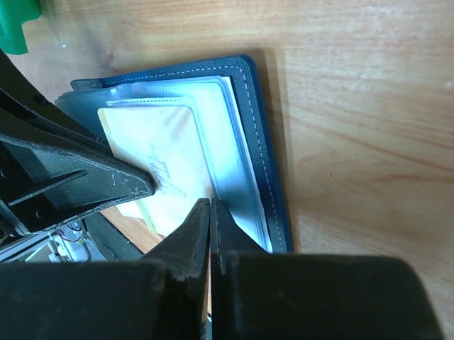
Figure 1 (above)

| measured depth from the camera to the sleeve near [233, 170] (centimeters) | 13 |
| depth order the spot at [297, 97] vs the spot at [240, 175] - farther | spot at [240, 175] |
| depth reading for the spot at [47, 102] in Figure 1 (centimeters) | 16 |
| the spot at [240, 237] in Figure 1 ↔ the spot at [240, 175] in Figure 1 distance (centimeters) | 4 |
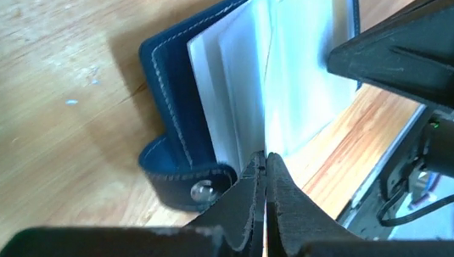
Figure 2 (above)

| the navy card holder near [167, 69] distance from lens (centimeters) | 15 |
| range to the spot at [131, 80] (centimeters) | 15 |
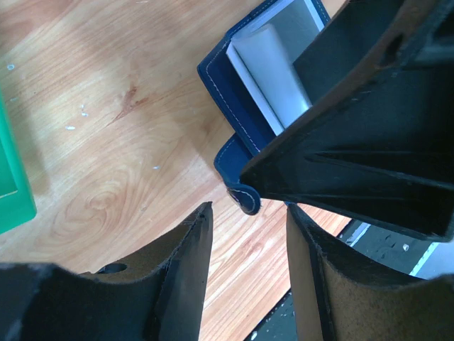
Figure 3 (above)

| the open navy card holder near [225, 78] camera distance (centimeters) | 16 |
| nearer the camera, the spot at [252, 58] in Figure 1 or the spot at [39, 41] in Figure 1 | spot at [252, 58] in Figure 1 |
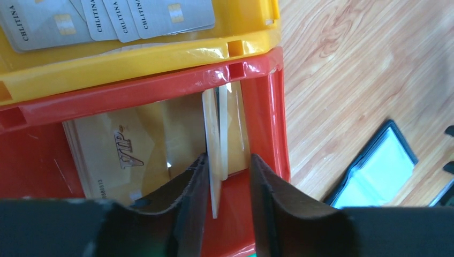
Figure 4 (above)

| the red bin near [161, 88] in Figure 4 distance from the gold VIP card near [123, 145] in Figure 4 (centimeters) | 8 |
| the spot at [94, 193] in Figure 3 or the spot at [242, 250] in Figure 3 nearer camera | spot at [94, 193] in Figure 3 |
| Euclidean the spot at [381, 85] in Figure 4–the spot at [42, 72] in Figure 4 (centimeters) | 30 |
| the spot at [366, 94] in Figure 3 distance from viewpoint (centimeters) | 9 |
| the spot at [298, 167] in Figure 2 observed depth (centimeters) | 25 |
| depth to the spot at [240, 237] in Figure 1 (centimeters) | 9 |
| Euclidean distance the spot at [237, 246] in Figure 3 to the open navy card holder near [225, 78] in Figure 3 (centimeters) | 13 |
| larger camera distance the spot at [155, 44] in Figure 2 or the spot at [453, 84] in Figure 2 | spot at [453, 84] in Figure 2 |
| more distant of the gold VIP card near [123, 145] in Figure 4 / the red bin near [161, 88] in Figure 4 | gold VIP card |
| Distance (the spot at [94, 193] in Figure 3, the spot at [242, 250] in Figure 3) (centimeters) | 12 |
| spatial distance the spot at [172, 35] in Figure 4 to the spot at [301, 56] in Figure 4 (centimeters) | 12 |
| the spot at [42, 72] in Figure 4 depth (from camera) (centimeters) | 8 |
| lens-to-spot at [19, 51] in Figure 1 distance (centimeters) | 21 |
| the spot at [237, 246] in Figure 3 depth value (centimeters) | 24 |
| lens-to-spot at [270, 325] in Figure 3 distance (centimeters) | 26 |
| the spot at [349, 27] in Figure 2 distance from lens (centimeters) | 22 |
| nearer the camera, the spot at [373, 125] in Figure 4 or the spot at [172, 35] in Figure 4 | spot at [172, 35] in Figure 4 |
